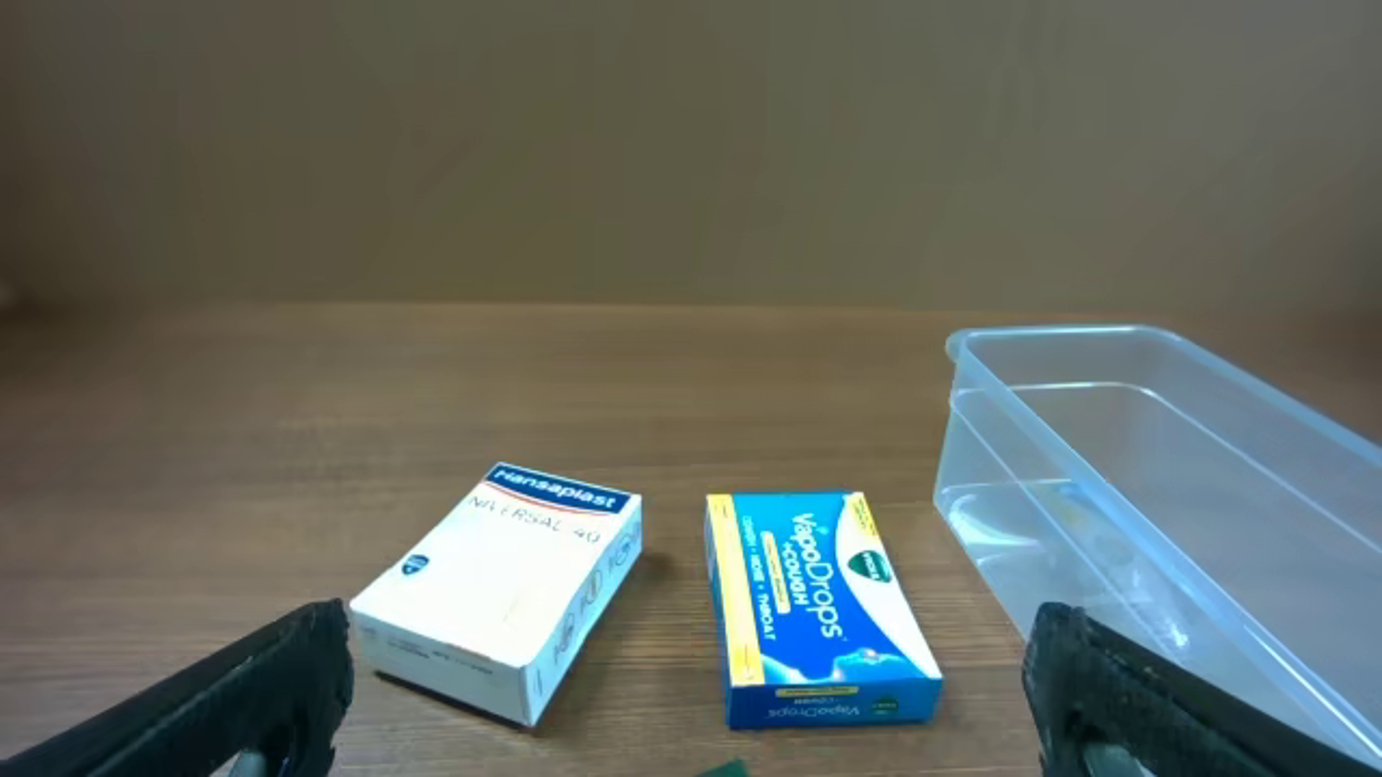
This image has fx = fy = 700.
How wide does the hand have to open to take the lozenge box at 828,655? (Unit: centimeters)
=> 7.9 centimeters
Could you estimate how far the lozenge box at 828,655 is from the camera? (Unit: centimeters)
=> 26.8 centimeters
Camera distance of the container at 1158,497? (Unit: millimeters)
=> 371 millimeters
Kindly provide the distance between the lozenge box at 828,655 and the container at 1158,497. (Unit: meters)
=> 0.227 meters
